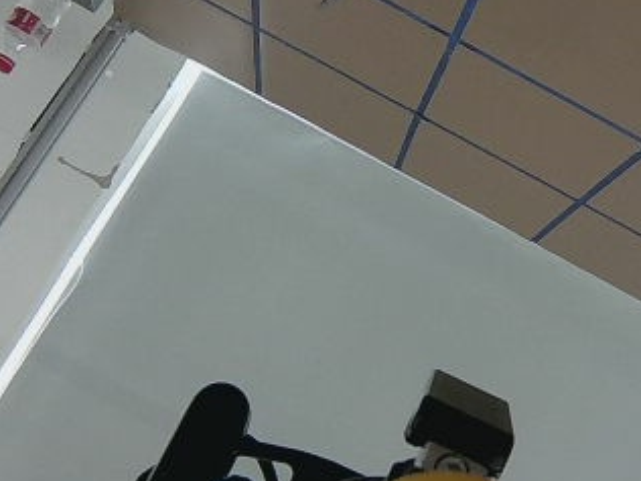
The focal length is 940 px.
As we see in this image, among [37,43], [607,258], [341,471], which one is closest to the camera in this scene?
[341,471]

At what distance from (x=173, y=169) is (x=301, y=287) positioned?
475mm

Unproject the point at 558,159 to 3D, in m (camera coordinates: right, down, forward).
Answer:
(0.289, -0.098, 1.121)

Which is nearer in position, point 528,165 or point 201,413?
point 201,413

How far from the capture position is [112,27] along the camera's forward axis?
1454 millimetres

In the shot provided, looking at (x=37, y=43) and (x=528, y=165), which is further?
(x=37, y=43)

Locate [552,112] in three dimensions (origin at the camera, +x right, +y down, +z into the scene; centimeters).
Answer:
(25.6, -14.1, 102.1)

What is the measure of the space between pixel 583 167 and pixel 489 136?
12.5cm

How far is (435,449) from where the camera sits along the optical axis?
0.904ft

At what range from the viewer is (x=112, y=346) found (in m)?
2.55

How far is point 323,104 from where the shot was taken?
1.35m

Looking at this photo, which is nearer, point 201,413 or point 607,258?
point 201,413

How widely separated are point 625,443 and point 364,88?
5.439 ft

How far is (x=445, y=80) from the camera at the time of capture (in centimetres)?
108.4

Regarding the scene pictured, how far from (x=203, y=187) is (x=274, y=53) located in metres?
1.37

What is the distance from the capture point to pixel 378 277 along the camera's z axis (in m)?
2.57

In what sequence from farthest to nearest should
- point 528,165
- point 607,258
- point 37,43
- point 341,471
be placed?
point 37,43
point 607,258
point 528,165
point 341,471

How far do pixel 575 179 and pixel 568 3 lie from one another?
368 mm

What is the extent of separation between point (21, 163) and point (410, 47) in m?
0.64

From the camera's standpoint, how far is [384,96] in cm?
121.9

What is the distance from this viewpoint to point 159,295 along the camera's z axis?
2.57m

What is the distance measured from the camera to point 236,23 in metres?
1.25

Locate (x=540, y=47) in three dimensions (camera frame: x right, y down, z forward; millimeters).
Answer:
(217, -190, 911)
